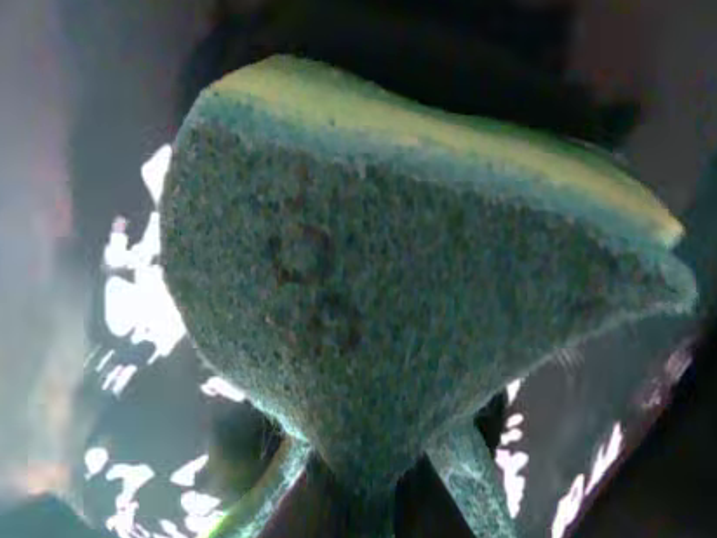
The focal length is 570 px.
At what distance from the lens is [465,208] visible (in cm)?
6.8

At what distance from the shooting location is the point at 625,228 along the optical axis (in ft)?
0.229

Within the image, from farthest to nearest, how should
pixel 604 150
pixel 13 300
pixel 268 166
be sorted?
pixel 13 300
pixel 604 150
pixel 268 166

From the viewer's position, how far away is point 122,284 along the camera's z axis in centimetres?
11.0

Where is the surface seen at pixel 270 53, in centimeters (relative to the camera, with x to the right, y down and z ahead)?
(-1.4, -3.4, 8.8)

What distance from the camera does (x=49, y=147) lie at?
0.320 ft

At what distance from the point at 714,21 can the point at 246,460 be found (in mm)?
124

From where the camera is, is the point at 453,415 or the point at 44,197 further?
the point at 44,197

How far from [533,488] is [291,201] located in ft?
0.314

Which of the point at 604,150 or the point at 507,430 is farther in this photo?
the point at 507,430

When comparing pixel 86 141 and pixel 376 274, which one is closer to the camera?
pixel 376 274

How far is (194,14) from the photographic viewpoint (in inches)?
3.40

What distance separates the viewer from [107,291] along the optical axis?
111 millimetres

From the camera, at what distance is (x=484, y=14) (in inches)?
3.32

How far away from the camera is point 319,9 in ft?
0.279

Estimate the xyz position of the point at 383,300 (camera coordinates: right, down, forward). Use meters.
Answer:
(0.003, 0.004, 0.072)

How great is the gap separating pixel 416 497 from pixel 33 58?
3.48 inches

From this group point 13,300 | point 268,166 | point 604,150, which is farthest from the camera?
point 13,300

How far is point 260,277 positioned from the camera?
0.246 ft

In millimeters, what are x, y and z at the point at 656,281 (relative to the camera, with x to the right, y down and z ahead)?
(37, 2, 70)

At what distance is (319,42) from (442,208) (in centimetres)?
3.7

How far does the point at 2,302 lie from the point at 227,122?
2.87 inches
